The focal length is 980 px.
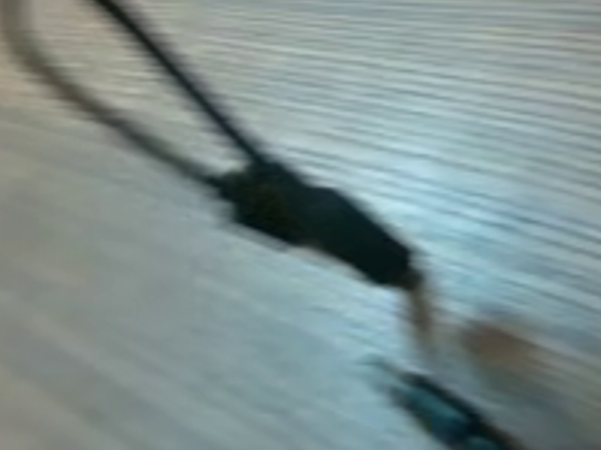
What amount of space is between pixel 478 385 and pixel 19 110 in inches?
8.91

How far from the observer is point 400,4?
10.25 inches

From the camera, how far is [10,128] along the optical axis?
357 mm

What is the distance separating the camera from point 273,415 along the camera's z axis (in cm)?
22.7

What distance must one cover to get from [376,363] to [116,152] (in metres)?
0.13

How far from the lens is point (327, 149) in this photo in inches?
9.98

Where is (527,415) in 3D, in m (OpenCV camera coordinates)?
(0.043, 0.036, 0.190)

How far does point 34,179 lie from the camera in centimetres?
33.3

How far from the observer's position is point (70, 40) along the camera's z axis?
360 mm

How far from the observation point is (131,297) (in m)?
0.27

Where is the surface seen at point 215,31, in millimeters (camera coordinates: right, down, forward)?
(-27, -61, 306)

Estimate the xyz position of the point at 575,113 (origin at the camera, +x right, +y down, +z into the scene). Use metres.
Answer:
(0.059, -0.024, 0.212)

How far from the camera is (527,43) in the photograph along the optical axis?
0.23m

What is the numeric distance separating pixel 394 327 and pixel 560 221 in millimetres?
42

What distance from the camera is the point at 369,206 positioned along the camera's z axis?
0.24 metres

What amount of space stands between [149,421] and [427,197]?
90mm
